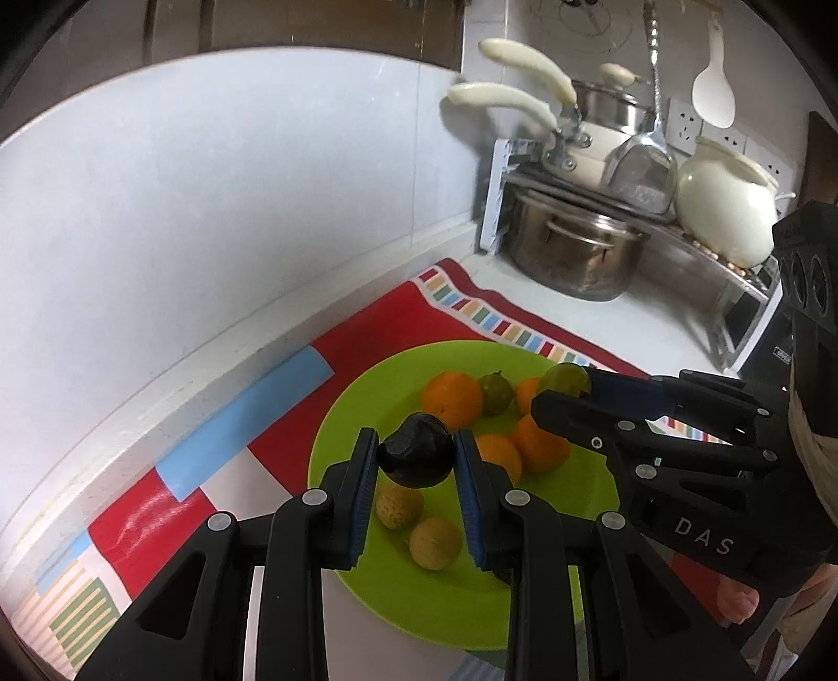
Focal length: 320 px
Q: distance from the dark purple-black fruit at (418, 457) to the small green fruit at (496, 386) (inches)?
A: Looks like 4.9 in.
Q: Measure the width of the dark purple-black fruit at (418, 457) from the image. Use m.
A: Around 0.027 m across.
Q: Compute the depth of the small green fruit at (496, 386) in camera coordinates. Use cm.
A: It's roughly 21.8 cm from the lens.
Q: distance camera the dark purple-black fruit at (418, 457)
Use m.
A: Close to 0.107 m.
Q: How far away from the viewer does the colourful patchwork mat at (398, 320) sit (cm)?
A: Approximately 29.3 cm.
